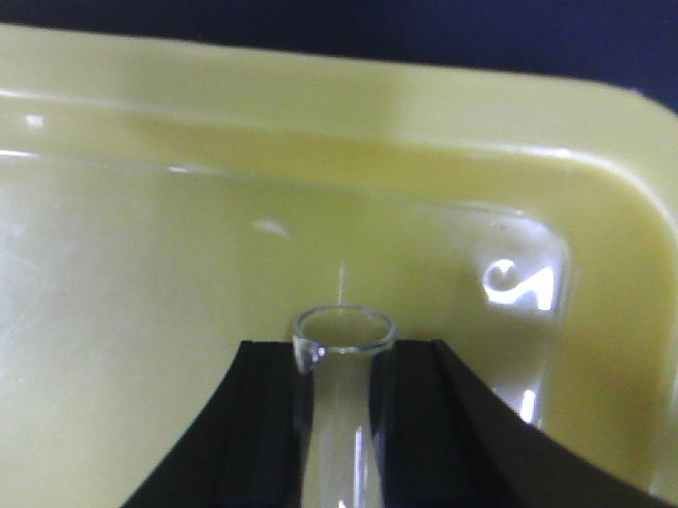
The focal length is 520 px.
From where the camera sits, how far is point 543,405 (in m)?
0.13

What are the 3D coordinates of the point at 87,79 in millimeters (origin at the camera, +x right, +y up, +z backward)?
(-49, 30, -102)

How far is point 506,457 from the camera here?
7.1cm

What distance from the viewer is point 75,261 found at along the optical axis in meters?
0.14

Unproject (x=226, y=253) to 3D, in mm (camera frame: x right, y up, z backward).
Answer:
(-29, -4, -134)

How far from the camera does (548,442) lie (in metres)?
0.07

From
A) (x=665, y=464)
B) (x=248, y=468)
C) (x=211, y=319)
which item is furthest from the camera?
(x=211, y=319)

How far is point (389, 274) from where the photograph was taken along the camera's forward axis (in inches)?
5.11

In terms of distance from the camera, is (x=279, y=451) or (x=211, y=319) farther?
(x=211, y=319)

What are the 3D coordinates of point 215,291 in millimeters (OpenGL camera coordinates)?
(-32, -14, -136)

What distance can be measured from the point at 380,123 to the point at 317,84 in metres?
0.01

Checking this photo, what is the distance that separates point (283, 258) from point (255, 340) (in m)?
0.02

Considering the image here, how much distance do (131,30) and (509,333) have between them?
0.12 m

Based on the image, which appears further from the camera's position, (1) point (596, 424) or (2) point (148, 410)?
(2) point (148, 410)

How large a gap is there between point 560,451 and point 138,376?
0.11 m

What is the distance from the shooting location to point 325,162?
111mm

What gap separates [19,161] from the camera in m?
0.14

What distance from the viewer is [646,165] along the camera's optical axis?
92 millimetres

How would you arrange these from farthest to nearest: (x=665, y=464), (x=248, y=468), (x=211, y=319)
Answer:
1. (x=211, y=319)
2. (x=665, y=464)
3. (x=248, y=468)

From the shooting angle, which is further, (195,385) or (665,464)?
(195,385)

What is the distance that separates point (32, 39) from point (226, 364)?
0.09 metres

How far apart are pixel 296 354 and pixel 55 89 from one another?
0.07m

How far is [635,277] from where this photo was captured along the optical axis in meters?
0.10
